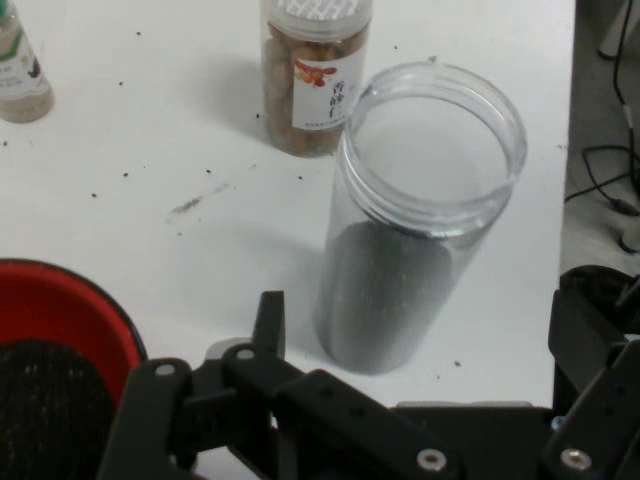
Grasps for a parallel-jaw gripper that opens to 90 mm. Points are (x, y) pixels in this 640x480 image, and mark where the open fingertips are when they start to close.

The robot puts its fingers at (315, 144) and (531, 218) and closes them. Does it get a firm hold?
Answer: Yes

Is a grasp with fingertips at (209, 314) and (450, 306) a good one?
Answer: No

